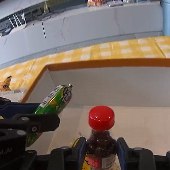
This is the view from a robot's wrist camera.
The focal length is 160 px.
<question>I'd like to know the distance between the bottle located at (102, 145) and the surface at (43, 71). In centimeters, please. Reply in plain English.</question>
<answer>The segment joining the bottle located at (102, 145) and the surface at (43, 71) has a length of 19.3 centimeters.</answer>
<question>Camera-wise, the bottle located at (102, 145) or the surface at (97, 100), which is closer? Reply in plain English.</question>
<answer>In the depth comparison of the bottle located at (102, 145) and the surface at (97, 100), the closer one is the bottle located at (102, 145).</answer>
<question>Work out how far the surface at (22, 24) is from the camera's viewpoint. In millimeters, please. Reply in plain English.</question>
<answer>The surface at (22, 24) lies at roughly 1610 millimeters from the camera.</answer>
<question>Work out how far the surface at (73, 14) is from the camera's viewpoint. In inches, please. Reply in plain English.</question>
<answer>Along the camera's viewing axis, the surface at (73, 14) is 55.5 inches out.</answer>
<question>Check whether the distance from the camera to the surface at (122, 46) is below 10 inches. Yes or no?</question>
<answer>no</answer>
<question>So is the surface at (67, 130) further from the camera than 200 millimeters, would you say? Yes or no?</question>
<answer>yes</answer>
